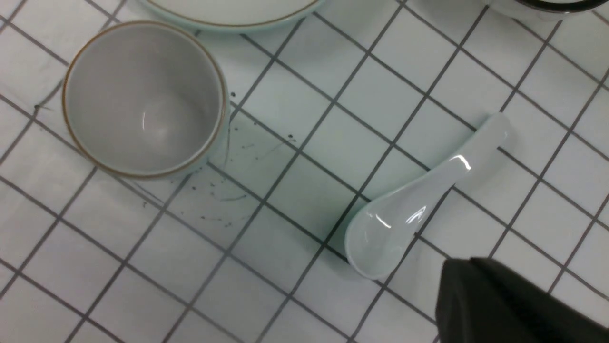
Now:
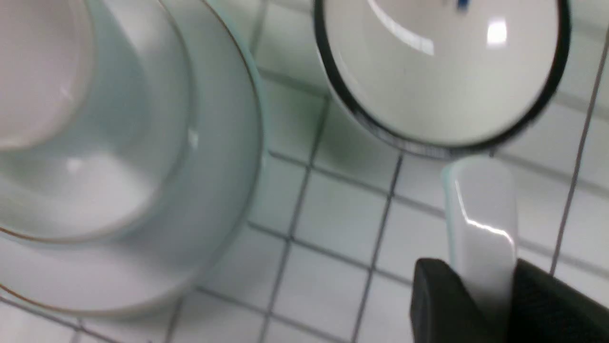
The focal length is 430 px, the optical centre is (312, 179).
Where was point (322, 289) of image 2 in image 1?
[377, 107]
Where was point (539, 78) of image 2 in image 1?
out of view
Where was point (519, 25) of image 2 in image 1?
out of view
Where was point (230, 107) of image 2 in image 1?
out of view
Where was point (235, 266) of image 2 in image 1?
[313, 66]
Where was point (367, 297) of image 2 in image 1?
[410, 124]
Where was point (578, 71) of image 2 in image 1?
out of view
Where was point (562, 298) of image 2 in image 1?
on the gripper
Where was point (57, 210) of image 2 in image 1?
out of view
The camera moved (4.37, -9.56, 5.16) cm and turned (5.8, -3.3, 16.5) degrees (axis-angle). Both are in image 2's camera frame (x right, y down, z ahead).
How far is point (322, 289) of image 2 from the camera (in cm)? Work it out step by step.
Match in image 1: (377, 107)
Lens distortion: small
With the camera's turn undone = (377, 107) rotated by (-5.8, 3.3, -16.5) degrees = (384, 131)
Shift in y = 131 - 289 = -158 px
Pixels from centre = 131 - 179 = -48 px
Depth = (focal length * move down - pixels from centre * move ahead) / shift = (430 * (-9.56) - (-48) * 5.16) / (-158) = (-4110.8 - (-247.68)) / (-158) = -3863.12 / (-158) = 24.5 cm
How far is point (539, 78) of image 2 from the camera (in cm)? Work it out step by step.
Match in image 1: out of view, so can't triangulate
Estimated depth ~ 20.2 cm
